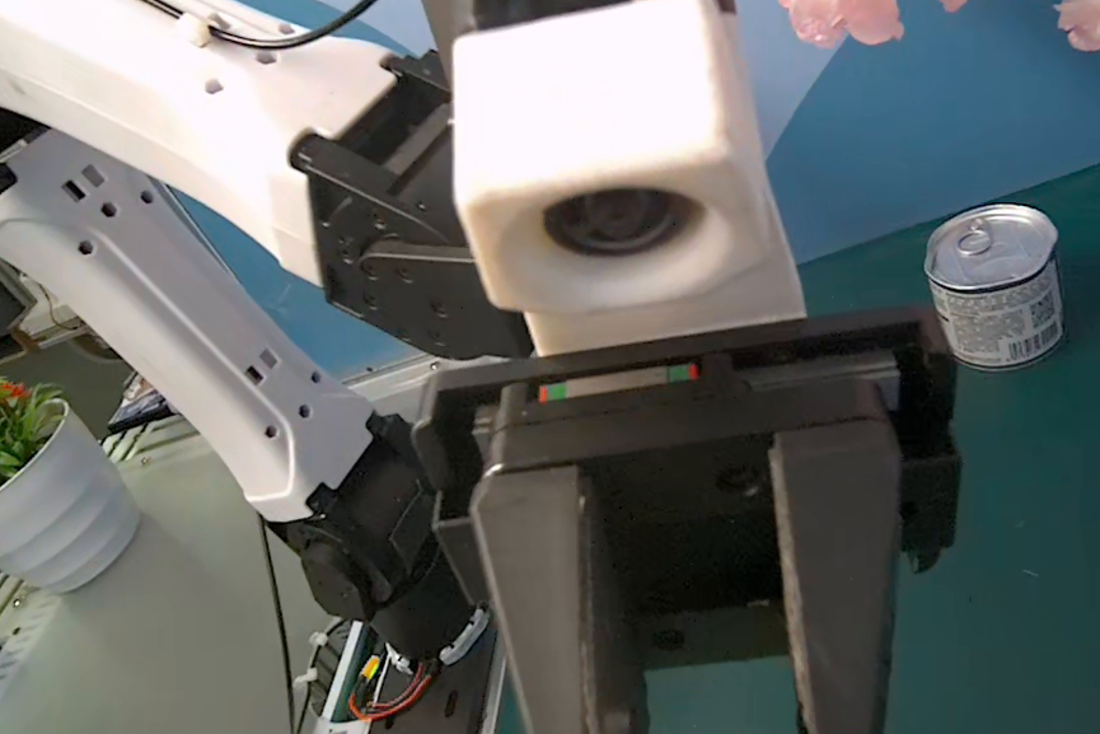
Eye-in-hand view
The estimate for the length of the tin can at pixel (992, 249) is 9.8 cm.
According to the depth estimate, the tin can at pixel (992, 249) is 51.7 cm from the camera.
